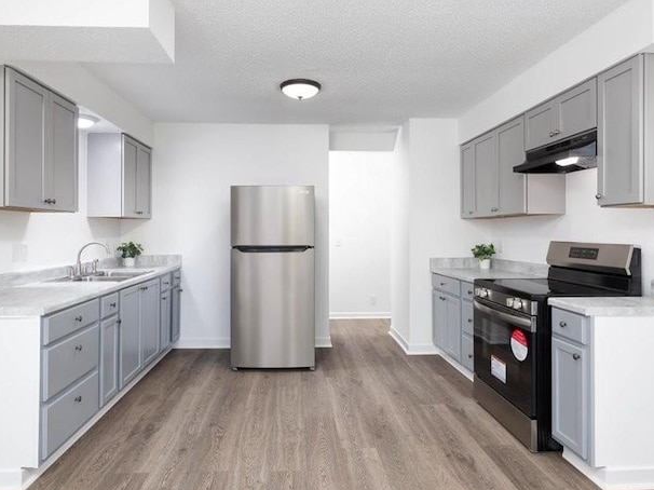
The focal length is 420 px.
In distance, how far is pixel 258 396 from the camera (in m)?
3.21

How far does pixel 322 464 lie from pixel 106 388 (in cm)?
152

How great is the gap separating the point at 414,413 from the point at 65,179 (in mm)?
2829

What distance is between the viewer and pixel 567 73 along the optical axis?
263 centimetres

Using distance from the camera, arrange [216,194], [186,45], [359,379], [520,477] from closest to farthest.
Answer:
[520,477] → [186,45] → [359,379] → [216,194]

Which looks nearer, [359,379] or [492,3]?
[492,3]

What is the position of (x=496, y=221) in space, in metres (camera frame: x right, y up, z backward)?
(1.71, 0.23, -4.26)

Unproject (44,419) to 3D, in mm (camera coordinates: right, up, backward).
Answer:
(-1383, -853, -2057)

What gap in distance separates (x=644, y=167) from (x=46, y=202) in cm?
332

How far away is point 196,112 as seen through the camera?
161 inches

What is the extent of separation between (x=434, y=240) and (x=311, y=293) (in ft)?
4.76

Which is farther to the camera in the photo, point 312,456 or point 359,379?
point 359,379

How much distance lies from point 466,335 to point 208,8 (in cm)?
299

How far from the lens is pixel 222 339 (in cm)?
452

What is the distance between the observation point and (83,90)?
9.64ft

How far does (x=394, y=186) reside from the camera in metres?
5.09

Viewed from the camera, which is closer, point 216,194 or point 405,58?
point 405,58

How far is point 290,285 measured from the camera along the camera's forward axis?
3.78 meters

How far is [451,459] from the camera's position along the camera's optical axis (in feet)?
7.61

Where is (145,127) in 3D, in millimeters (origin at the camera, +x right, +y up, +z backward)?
(-1818, 1171, -4176)

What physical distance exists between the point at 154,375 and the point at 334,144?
3.07 meters

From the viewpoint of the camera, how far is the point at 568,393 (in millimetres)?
2201

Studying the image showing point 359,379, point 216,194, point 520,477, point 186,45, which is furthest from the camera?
point 216,194
